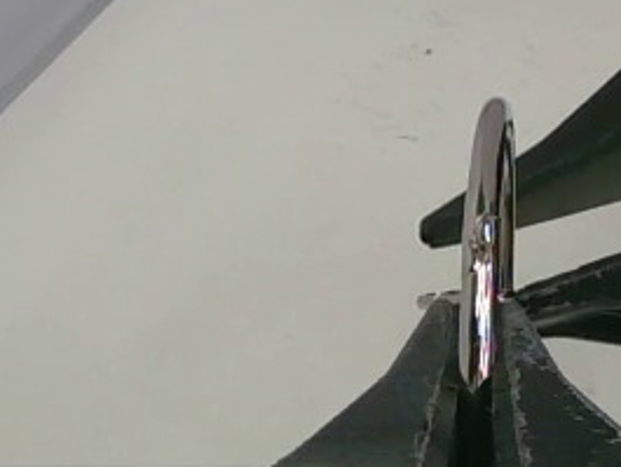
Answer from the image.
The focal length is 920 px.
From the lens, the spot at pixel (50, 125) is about 0.683 meters away.
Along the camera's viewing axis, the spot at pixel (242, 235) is 0.583 meters out.
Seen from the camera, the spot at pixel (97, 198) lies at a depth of 0.633 meters.
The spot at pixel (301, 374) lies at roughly 0.520 meters from the camera.
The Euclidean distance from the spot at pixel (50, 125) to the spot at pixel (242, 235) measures 0.188 meters.
